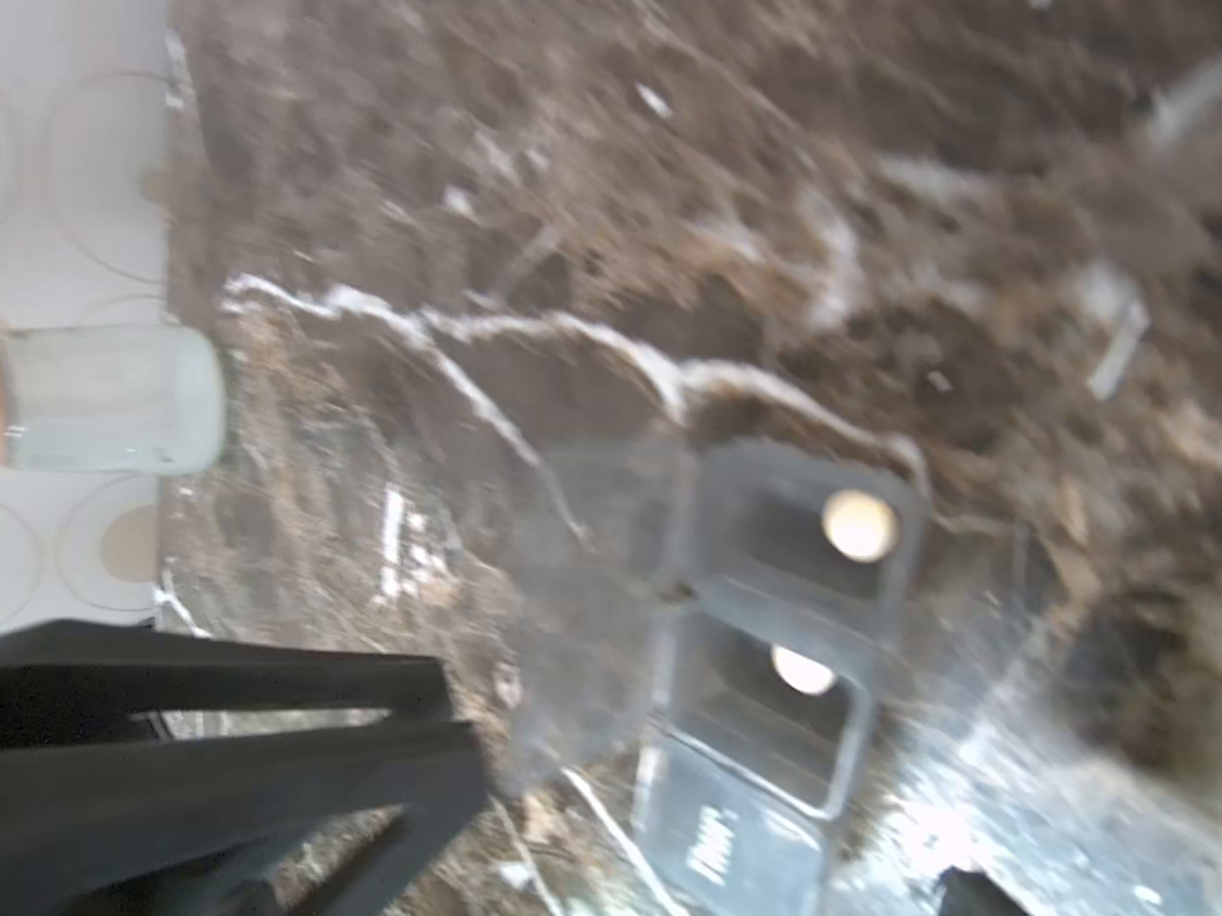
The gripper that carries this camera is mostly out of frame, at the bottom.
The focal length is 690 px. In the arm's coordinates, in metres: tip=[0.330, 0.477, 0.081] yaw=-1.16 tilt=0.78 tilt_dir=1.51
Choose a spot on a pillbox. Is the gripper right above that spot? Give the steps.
Pillbox: pixel (779, 656)
Spot straight below the gripper: (796, 768)
Gap right in the image ≈ -0.007 m
Gap up in the image ≈ 0.018 m
Image right, in the arm's axes = (cos(yaw), sin(yaw)) = (cos(-1.16), sin(-1.16)) = (0.399, -0.917)
Image up, in the arm's axes = (-sin(yaw), cos(yaw)) = (0.917, 0.399)
Move = gap right * image right + gap up * image up = -0.007 * (0.399, -0.917) + 0.018 * (0.917, 0.399) = (0.014, 0.014) m
Goal = tip + move = (0.330, 0.477) + (0.014, 0.014) = (0.344, 0.491) m
Length of the move = sqrt(0.014^2 + 0.014^2) = 0.01980 m
Lined up (within 0.02 m)? 0.01980 < 0.02, so yes
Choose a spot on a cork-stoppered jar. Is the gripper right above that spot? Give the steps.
Cork-stoppered jar: pixel (97, 396)
Spot straight below the gripper: (796, 768)
Gap right in the image ≈ -0.291 m
Gap up in the image ≈ 0.070 m
Image right, in the arm's axes = (cos(yaw), sin(yaw)) = (cos(-1.16), sin(-1.16)) = (0.399, -0.917)
Image up, in the arm's axes = (-sin(yaw), cos(yaw)) = (0.917, 0.399)
Move = gap right * image right + gap up * image up = -0.291 * (0.399, -0.917) + 0.070 * (0.917, 0.399) = (-0.052, 0.295) m
Goal = tip + move = (0.330, 0.477) + (-0.052, 0.295) = (0.278, 0.772) m
Length of the move = sqrt((-0.052)^2 + 0.295^2) = 0.300 m
Lined up (within 0.02 m)? 0.300 >= 0.02, so no
